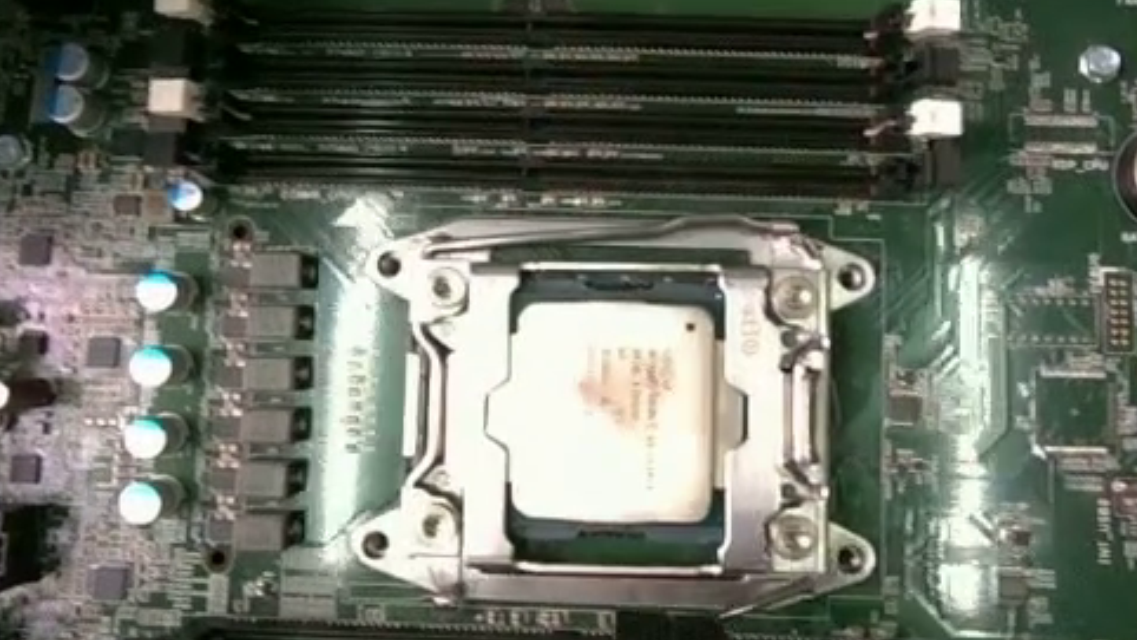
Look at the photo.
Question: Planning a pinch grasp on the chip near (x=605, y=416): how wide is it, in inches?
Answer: 1.7in

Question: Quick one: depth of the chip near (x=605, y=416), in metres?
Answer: 0.181m

